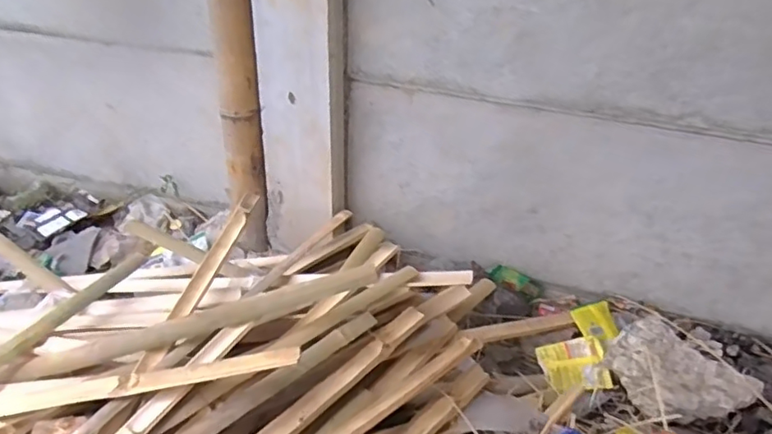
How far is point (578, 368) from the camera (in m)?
1.071
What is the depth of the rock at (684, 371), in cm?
102.0
